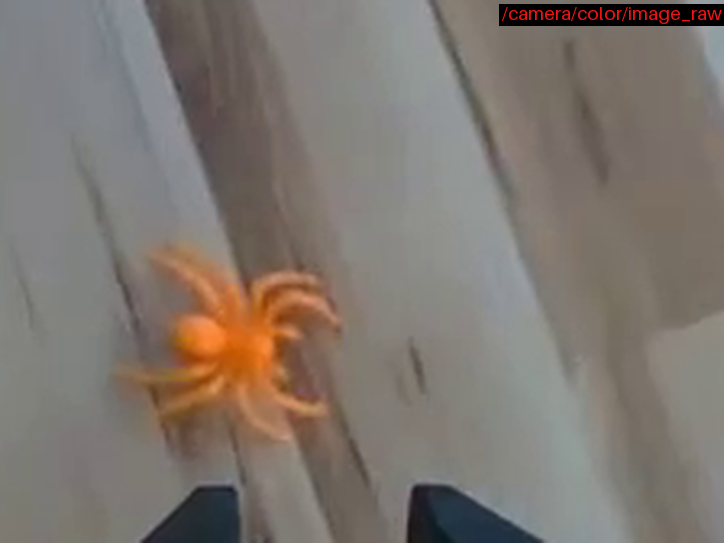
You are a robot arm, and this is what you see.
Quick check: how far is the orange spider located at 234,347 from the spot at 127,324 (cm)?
1.6 centimetres
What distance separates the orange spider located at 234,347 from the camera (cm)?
15.6 centimetres
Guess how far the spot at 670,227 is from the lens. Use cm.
17.9 centimetres
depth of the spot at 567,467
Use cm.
16.7 centimetres
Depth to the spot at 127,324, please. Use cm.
15.4 centimetres
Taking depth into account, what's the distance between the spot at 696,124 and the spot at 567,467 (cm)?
6.2 centimetres
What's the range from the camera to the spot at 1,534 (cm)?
14.3 centimetres
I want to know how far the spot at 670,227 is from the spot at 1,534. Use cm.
11.6 centimetres
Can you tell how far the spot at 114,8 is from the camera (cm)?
16.4 centimetres
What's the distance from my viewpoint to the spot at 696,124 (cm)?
18.4 centimetres
